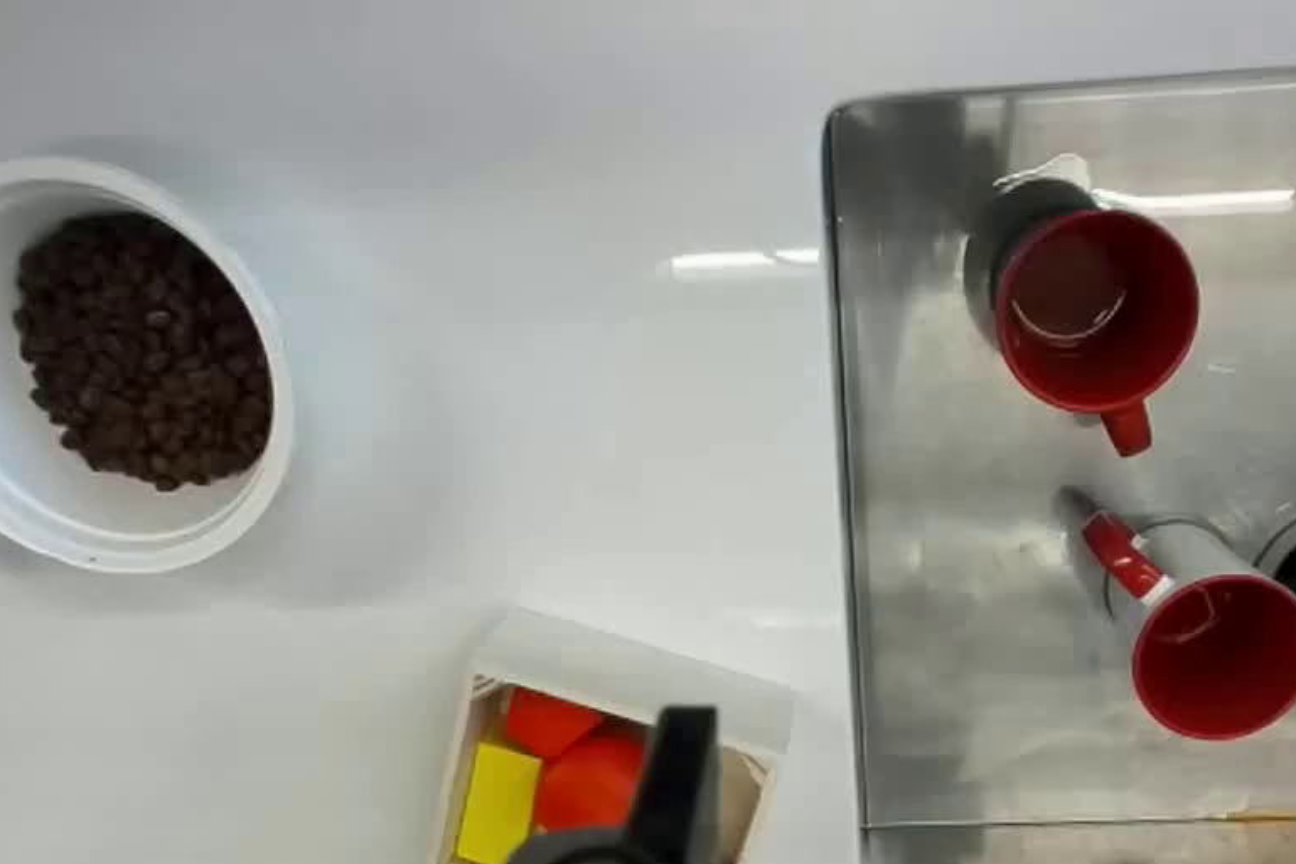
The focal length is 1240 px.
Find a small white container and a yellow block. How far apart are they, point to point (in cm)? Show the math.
Small white container: pixel (96, 519), depth ≈ 50.5 cm
Yellow block: pixel (501, 780), depth ≈ 53.9 cm
Offset across the image ≈ 19.2 cm
Depth offset = 53.9 − 50.5 = 3.4 cm
Total distance = √(offset across the image² + depth offset²) = √(19.2² + 3.4²) = 19.5 cm
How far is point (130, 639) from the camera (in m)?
0.561
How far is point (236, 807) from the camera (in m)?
0.590
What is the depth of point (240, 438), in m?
0.506
